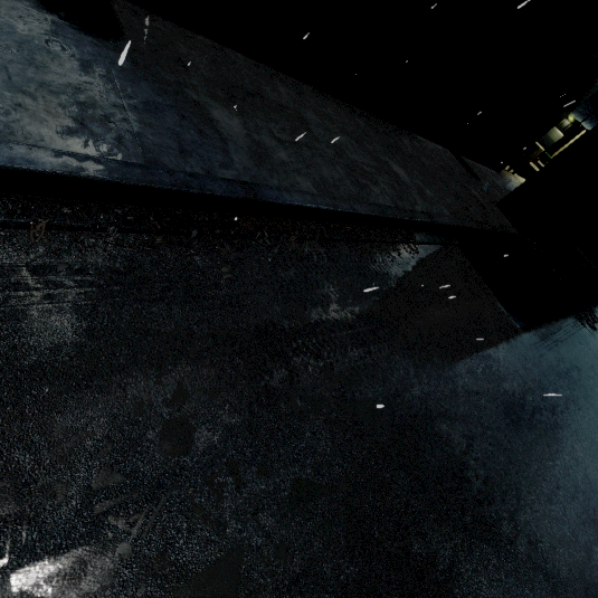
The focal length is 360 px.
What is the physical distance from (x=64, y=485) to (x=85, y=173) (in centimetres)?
252

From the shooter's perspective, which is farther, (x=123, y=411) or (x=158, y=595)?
(x=123, y=411)

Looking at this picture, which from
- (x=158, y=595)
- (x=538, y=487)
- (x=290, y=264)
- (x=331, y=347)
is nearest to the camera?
(x=158, y=595)

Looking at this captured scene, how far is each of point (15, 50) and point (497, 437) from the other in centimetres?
748

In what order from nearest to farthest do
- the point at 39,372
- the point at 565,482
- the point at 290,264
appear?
the point at 39,372
the point at 290,264
the point at 565,482

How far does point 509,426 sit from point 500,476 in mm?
1042

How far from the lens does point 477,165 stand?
1569 cm

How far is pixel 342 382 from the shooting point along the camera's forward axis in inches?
158

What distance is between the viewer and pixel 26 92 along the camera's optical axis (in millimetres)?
3339

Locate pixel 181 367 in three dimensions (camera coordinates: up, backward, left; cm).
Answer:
(-56, -305, 99)

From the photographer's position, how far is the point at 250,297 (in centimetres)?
393

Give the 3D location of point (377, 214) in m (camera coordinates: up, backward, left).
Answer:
(1.56, -6.39, -1.41)

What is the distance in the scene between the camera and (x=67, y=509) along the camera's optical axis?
86.0 inches

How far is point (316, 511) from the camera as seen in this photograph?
306cm

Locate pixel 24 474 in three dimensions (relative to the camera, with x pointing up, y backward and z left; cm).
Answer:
(-102, -215, 161)

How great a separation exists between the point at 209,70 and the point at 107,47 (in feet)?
5.77

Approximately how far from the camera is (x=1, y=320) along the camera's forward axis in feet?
8.14

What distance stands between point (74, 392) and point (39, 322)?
594 mm

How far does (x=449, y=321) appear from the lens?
20.7 ft

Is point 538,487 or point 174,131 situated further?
point 538,487

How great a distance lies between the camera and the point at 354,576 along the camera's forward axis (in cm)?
296

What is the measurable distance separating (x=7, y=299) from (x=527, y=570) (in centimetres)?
560

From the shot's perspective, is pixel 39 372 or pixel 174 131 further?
pixel 174 131
